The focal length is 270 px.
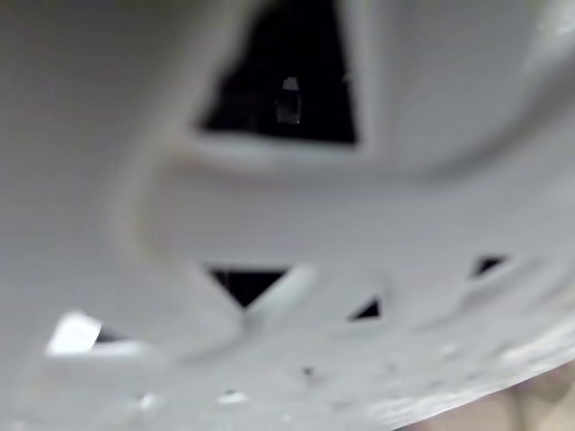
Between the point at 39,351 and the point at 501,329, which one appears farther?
the point at 501,329

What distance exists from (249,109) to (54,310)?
5.7 cm

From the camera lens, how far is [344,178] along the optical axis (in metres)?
0.046

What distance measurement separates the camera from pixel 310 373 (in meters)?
0.098

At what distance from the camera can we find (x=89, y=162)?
1.53 inches

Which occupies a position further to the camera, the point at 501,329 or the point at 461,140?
the point at 501,329

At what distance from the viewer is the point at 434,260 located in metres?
0.060

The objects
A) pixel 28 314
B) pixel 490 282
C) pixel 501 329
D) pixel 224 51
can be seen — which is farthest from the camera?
pixel 501 329

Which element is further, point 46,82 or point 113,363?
point 113,363

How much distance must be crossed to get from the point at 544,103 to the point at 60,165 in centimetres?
7.8

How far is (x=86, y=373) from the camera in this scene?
0.076 meters

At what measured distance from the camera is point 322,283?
0.065 m

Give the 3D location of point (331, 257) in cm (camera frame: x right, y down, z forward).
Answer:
(1.0, 0.7, 5.5)

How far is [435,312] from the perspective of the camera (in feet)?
0.320

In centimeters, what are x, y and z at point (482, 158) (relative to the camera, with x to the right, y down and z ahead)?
(3.8, -1.2, 5.0)

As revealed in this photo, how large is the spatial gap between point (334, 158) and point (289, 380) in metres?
0.091

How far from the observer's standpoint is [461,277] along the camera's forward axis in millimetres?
67

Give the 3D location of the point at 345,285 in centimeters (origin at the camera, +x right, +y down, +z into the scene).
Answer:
(1.6, 1.5, 6.7)

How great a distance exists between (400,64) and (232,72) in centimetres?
2.4

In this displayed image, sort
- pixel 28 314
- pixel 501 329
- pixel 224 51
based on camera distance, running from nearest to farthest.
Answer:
pixel 224 51 → pixel 28 314 → pixel 501 329

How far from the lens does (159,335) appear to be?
68 millimetres

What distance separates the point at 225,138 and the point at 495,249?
6.7 cm

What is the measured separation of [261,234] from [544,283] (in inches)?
3.64
